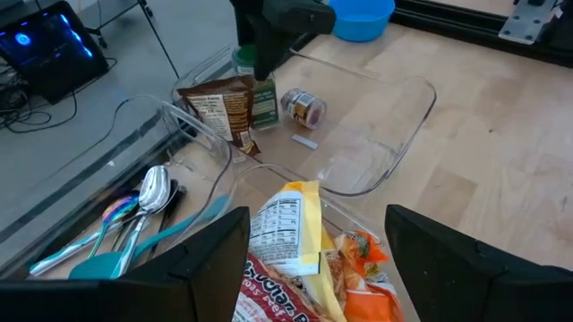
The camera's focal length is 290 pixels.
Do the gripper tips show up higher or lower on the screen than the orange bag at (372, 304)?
higher

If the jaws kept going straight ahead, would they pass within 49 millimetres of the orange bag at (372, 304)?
no

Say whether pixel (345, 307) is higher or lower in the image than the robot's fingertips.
lower

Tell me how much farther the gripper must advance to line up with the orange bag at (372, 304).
4.7 centimetres

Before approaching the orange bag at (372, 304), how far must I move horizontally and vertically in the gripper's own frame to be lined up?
4.3 centimetres right, 9.2 centimetres down

